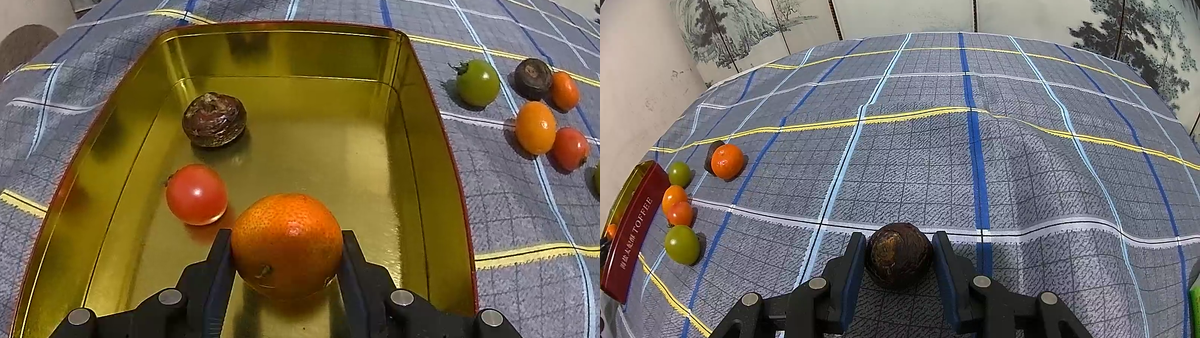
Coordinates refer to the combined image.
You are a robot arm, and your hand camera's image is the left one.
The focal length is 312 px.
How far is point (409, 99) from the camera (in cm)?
18.1
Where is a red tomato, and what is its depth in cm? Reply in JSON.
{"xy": [196, 194], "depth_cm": 14.4}
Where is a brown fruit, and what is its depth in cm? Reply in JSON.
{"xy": [214, 121], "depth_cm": 18.0}
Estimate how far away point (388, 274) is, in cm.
8.5
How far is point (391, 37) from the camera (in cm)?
19.0
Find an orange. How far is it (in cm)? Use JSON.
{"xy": [287, 245], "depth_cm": 9.6}
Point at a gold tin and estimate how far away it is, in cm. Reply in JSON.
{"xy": [440, 140], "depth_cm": 13.1}
